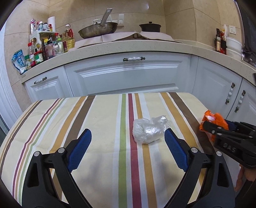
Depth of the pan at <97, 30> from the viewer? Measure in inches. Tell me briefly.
Depth: 20.2 inches.
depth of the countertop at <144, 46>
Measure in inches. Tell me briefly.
17.8 inches or so.
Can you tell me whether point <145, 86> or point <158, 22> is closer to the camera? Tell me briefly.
Point <145, 86>, I think.
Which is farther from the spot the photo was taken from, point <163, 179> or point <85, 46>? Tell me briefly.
Point <85, 46> is the more distant one.
